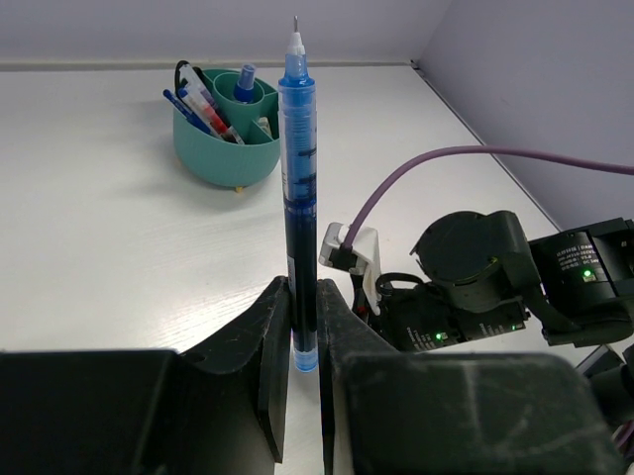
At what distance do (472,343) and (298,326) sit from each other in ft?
1.481

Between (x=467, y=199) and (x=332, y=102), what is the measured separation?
0.305 m

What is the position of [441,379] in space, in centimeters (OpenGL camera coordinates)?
(1.0, -1.1, -3.2)

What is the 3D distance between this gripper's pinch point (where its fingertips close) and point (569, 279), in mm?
222

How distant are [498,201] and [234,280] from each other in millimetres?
528

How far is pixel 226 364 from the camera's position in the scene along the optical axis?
0.226ft

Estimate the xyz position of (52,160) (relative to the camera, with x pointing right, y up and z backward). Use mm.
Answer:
(-321, 99, -459)

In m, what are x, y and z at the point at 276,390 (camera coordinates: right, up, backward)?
(-0.011, -0.036, -0.095)

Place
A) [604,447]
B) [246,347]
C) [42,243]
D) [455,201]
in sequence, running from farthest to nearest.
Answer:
[455,201], [42,243], [246,347], [604,447]

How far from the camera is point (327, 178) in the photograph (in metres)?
0.602

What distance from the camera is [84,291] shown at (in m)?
0.389

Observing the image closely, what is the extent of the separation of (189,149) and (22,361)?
466 mm

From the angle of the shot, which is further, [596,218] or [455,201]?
[596,218]

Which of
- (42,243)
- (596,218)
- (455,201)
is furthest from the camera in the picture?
(596,218)

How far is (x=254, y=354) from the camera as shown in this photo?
2.97 inches

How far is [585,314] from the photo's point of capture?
267mm

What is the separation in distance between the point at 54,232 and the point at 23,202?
5.2cm

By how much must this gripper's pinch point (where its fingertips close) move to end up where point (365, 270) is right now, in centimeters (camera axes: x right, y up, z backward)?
(4.3, -0.7, -17.3)

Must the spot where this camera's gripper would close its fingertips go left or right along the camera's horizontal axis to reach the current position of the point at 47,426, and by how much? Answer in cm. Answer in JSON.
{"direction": "left", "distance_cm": 1.6}

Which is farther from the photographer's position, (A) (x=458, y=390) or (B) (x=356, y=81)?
(B) (x=356, y=81)

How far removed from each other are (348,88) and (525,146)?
15.48 inches

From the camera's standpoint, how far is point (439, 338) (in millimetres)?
323

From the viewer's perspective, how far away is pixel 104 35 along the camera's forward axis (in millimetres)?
582

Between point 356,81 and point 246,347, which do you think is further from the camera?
point 356,81

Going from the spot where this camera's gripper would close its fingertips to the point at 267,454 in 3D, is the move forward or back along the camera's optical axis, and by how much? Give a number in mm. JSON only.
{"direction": "back", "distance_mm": 66}

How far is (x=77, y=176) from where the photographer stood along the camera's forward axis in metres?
0.459

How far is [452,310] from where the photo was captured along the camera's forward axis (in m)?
0.314
